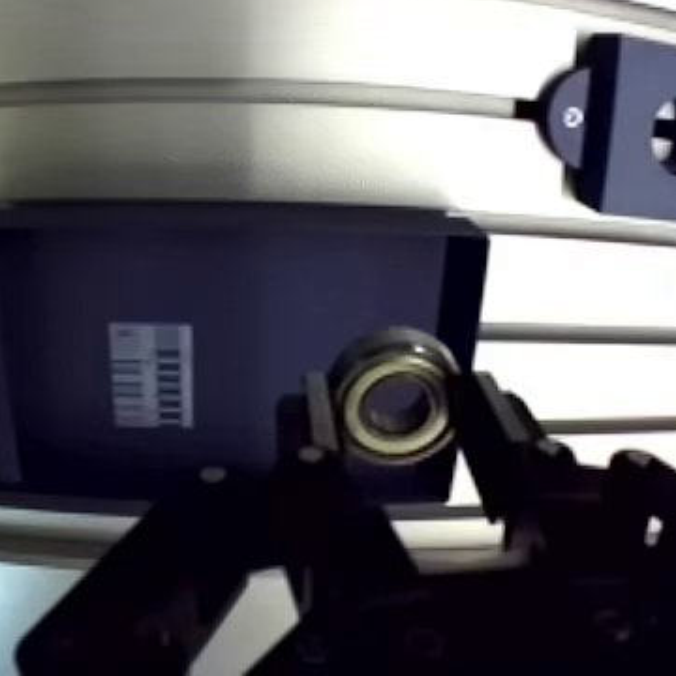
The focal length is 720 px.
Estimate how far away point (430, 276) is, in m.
0.30
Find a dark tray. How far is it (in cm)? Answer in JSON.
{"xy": [288, 290], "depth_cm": 30.0}
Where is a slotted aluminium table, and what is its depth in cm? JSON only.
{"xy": [231, 149], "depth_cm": 28.4}
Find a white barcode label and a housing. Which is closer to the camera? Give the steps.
White barcode label: pixel (151, 374), depth ≈ 31.3 cm
Housing: pixel (622, 145), depth ≈ 25.8 cm
Comparison: 25.8 < 31.3
Closer to the camera: housing
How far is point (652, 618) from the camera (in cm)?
8.1
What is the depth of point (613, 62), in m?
0.25
